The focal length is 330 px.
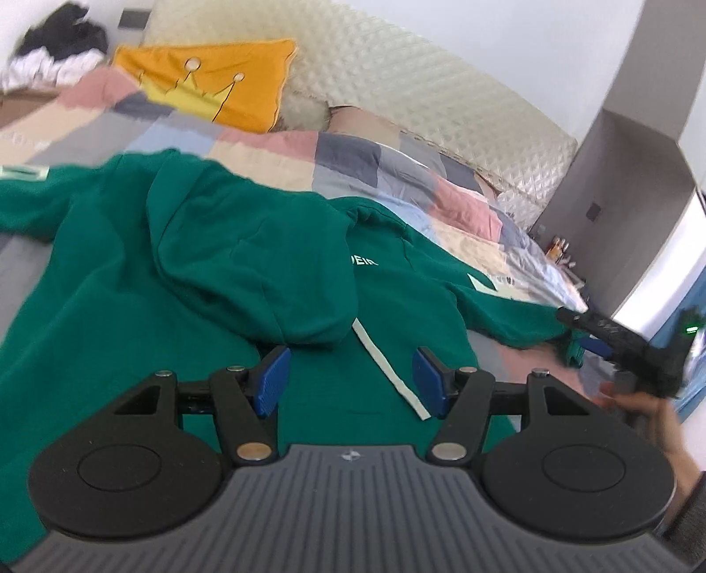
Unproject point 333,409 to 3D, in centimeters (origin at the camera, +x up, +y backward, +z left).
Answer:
(-11.5, -27.1, 1.7)

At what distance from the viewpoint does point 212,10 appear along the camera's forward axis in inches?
29.75

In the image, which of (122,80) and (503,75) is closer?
(122,80)

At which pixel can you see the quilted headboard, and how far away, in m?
(397,75), 0.964 m

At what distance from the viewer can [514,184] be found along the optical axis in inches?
47.22

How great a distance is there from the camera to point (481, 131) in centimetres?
108.0

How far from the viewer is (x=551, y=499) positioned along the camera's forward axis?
4.0 cm

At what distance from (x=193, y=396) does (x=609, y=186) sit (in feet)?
6.025

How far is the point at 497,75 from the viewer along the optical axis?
3.343ft

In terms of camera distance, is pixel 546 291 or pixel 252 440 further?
pixel 546 291

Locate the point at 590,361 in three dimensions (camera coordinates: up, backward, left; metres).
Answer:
(-0.197, -0.606, -0.556)

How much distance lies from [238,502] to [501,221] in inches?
40.29

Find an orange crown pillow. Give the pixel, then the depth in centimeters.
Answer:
(221, 88), 77.2 centimeters

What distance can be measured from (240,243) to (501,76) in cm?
123.8

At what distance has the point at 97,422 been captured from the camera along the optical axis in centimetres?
5.6

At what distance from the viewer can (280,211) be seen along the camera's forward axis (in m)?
0.444

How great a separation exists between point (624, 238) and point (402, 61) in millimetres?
1291

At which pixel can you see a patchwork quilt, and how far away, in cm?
(353, 154), 79.5 cm

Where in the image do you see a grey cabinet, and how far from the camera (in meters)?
[618, 176], 1.207 meters

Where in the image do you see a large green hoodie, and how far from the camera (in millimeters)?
(199, 273), 276 millimeters

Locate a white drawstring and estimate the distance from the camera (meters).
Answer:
(388, 370), 0.335 meters

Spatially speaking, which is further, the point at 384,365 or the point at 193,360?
the point at 384,365

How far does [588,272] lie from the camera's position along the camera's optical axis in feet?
4.476
